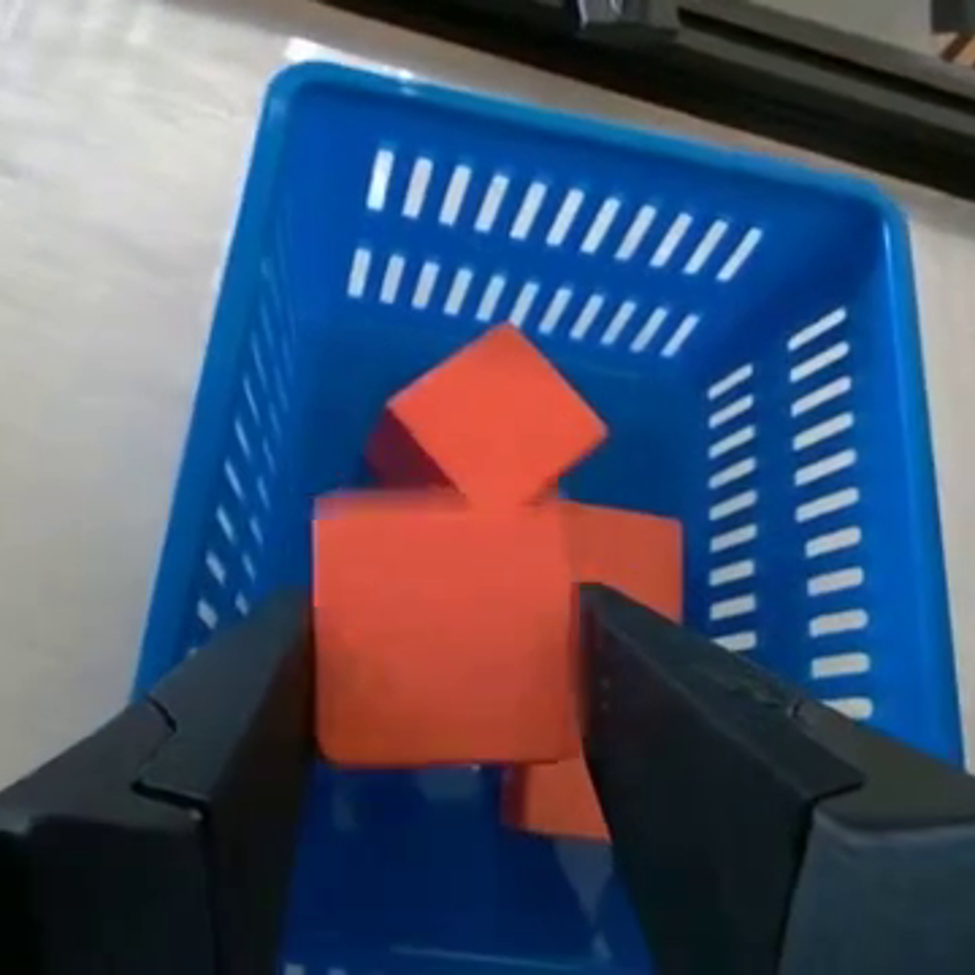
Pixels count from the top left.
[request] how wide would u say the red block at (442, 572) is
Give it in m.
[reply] about 0.028 meters
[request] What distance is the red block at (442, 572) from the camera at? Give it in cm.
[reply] about 9.6 centimeters
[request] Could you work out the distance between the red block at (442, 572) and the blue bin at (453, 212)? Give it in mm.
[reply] about 95 millimeters
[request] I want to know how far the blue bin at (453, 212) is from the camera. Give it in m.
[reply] about 0.168 meters
